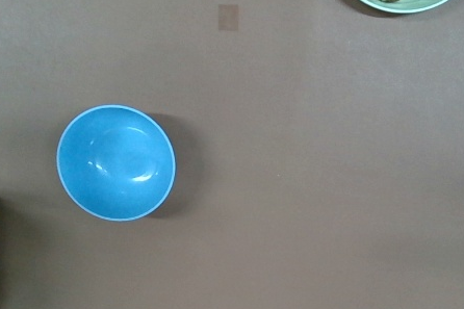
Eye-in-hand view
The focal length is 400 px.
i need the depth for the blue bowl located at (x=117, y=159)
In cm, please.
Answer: 50.4 cm
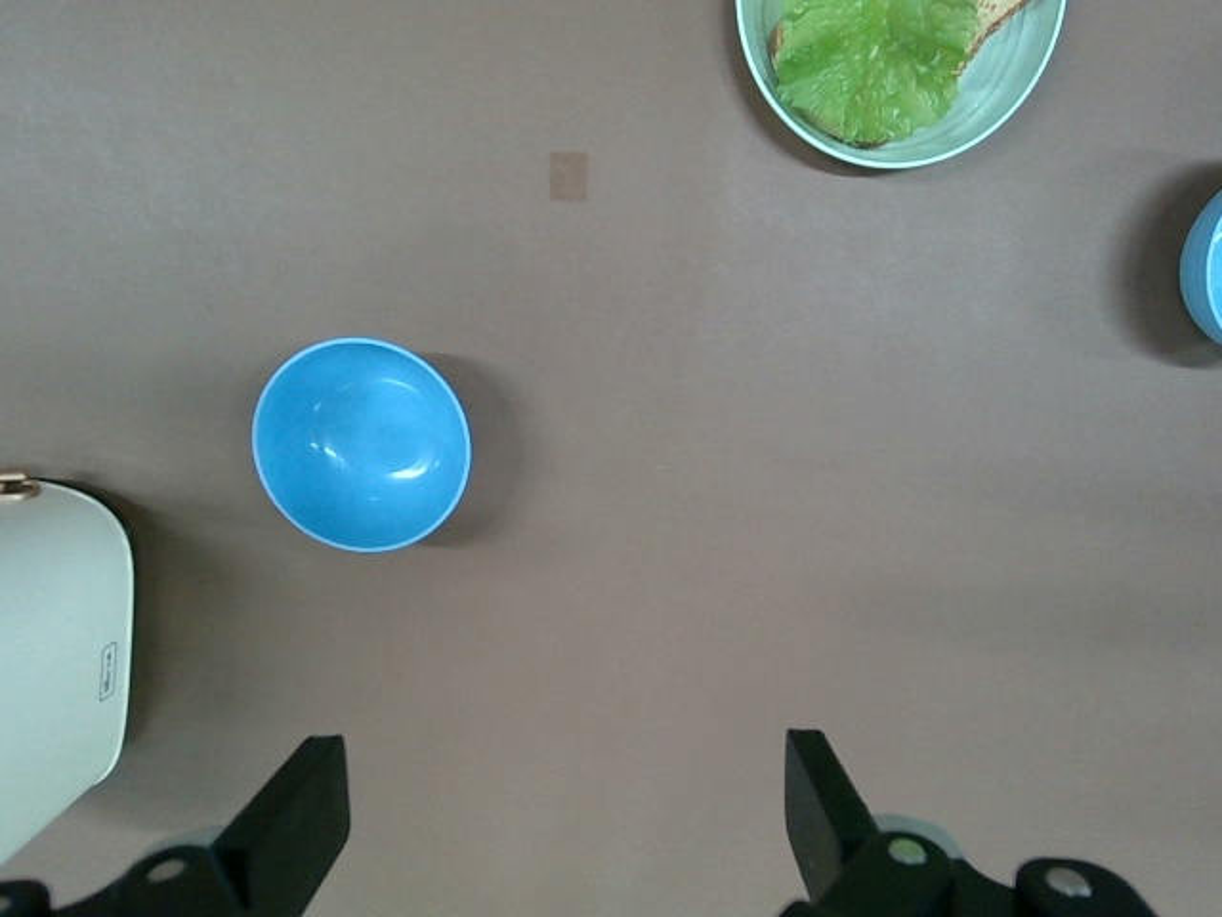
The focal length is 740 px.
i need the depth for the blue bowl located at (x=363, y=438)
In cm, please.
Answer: 50.2 cm
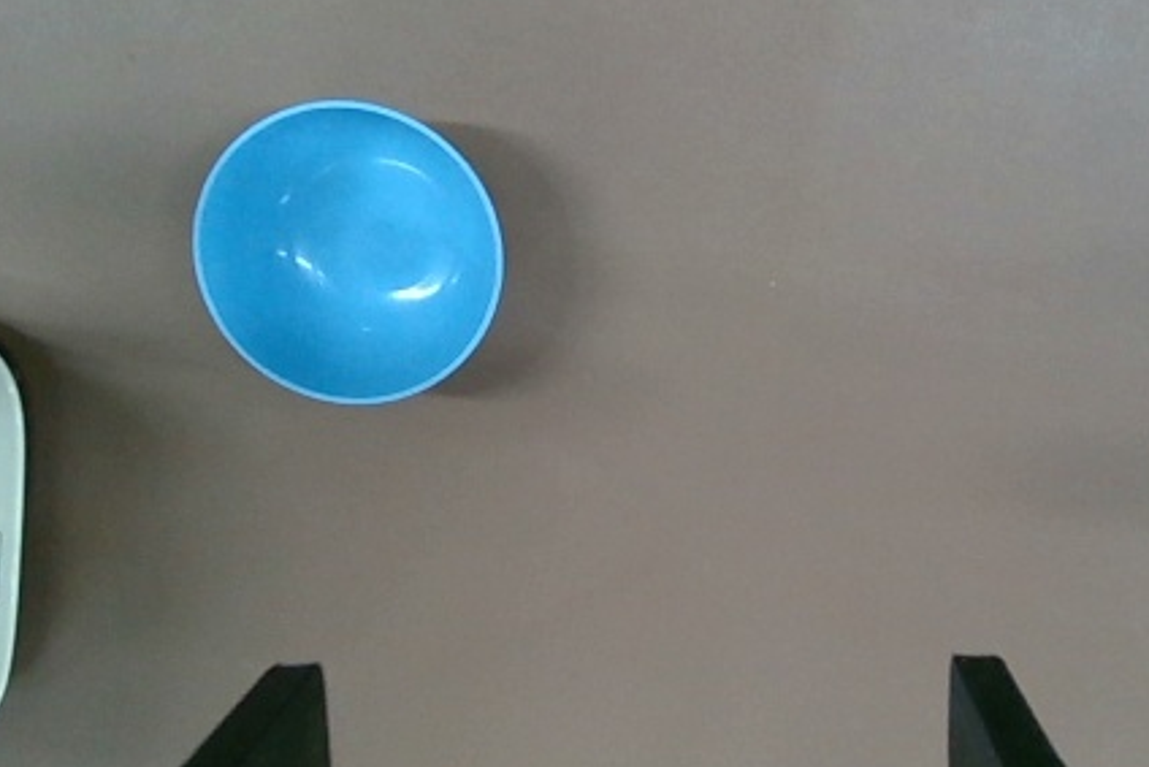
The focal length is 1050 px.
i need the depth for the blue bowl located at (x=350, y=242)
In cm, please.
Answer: 50.2 cm
